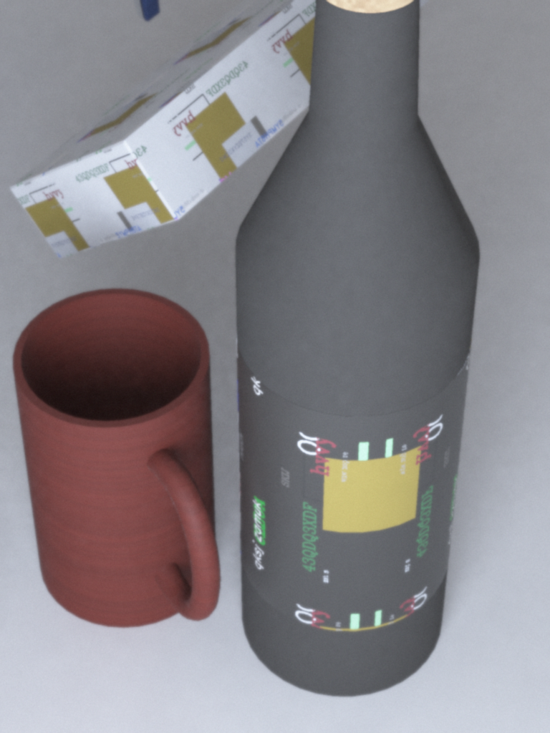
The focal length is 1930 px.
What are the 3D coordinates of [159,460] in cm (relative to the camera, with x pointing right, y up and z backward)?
(-3.9, -3.2, -65.6)

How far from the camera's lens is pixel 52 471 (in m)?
0.672

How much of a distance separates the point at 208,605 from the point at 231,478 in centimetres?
11.2

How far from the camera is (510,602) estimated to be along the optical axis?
2.407ft

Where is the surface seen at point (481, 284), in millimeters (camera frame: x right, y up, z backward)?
(92, 37, -858)

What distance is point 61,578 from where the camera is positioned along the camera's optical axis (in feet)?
2.353

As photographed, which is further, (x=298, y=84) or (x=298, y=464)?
(x=298, y=84)

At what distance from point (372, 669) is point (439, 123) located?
33.8 centimetres

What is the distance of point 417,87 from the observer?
54.9 cm

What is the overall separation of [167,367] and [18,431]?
110 millimetres

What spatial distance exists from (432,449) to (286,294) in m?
0.083

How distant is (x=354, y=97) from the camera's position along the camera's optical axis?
537 millimetres

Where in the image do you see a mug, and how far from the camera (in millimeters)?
(120, 465), 660 millimeters

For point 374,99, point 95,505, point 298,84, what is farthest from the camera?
point 298,84

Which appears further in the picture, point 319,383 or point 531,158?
point 531,158

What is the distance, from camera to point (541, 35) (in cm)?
99.0

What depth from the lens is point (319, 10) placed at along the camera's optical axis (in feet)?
1.735

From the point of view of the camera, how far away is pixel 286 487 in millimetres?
631
